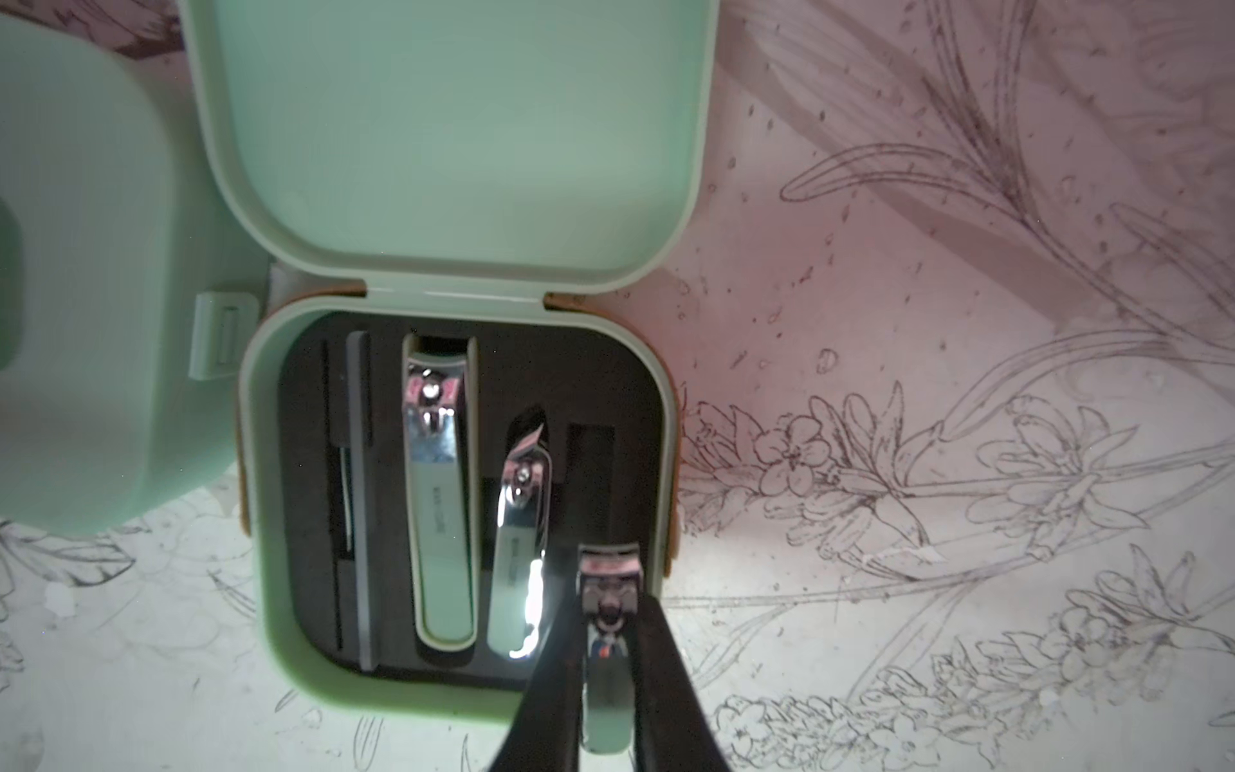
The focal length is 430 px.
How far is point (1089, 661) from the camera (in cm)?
12.9
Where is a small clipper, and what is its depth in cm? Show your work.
Pixel: (516, 596)
Edge pixels: (511, 658), (532, 412)
Span in the image = sqrt((532 - 511)^2 + (658 - 412)^2) = 247 px
Physical span ≈ 6.5 cm
Distance from the camera = focal length * physical span / span in the image = 430 * 6.5 / 247 = 11.3 cm
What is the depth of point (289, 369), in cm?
11.1
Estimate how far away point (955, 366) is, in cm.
11.7
